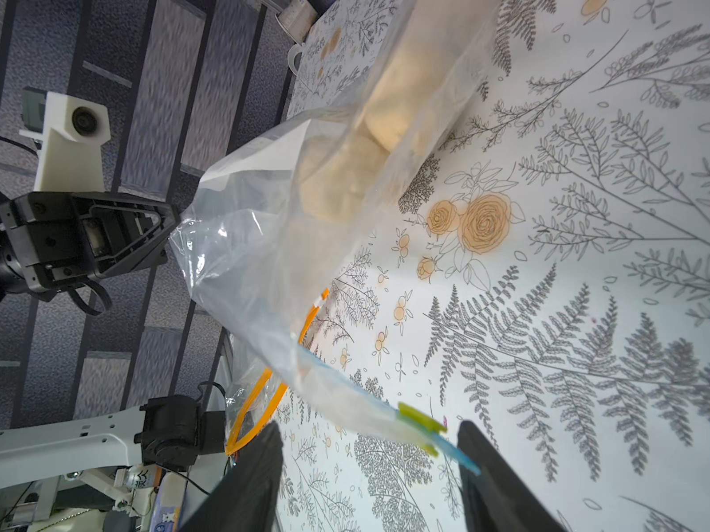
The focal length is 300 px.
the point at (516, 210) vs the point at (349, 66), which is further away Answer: point at (349, 66)
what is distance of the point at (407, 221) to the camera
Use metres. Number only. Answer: 0.272
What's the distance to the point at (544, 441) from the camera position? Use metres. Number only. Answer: 0.150
